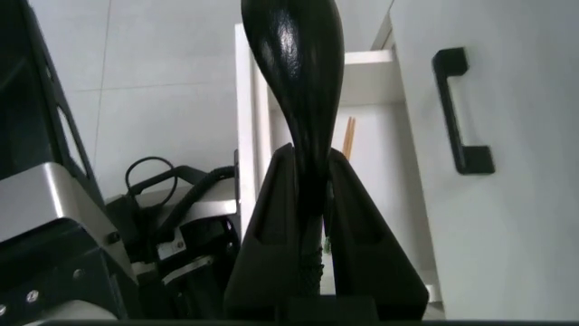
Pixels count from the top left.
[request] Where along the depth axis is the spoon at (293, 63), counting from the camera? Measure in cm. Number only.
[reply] 9.0
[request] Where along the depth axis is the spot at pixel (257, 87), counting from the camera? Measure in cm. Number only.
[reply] 39.6
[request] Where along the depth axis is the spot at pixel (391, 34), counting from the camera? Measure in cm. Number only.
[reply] 38.9
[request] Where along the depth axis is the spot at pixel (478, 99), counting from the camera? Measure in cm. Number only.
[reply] 21.3
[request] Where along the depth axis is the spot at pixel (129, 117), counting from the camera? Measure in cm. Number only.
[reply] 96.5
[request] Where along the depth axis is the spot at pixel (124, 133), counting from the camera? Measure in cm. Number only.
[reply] 95.0
